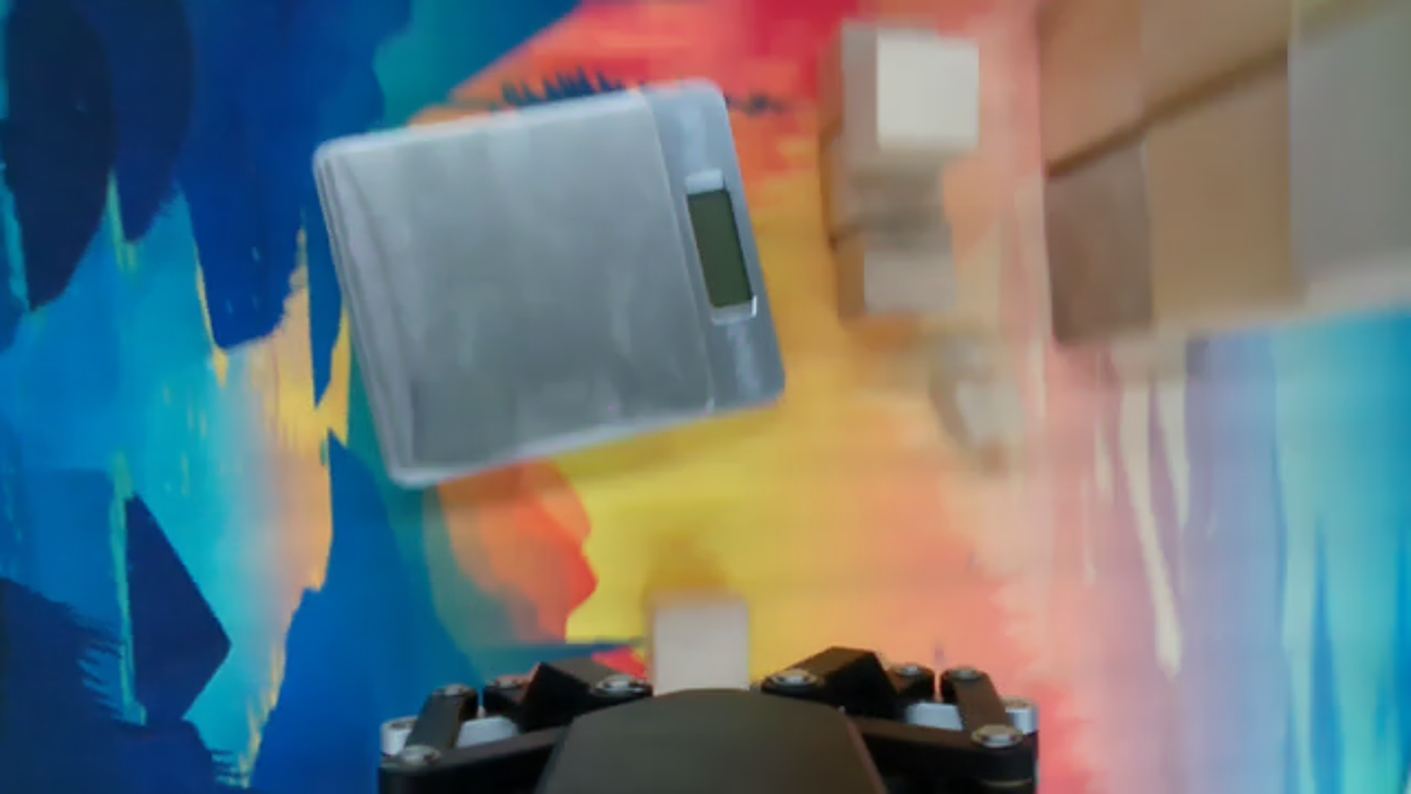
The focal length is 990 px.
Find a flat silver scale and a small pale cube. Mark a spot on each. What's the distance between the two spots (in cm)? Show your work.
Flat silver scale: pixel (541, 274), depth ≈ 30.6 cm
Small pale cube: pixel (702, 640), depth ≈ 29.6 cm
Offset across the image ≈ 12.1 cm
Depth offset = 30.6 - 29.6 = 1.0 cm
Straight-line distance = √(offset across the image² + depth offset²) = √(12.1² + 1.0²) = 12.1 cm
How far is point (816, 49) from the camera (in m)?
0.336
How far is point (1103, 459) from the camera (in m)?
0.352
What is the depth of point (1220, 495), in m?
0.360
